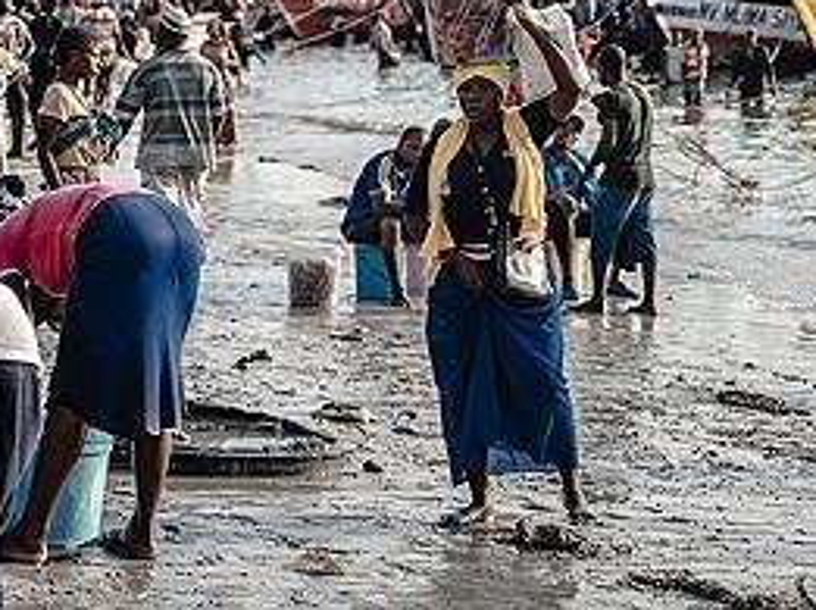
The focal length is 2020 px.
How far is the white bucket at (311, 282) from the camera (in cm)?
1102.3
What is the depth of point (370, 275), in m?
11.26
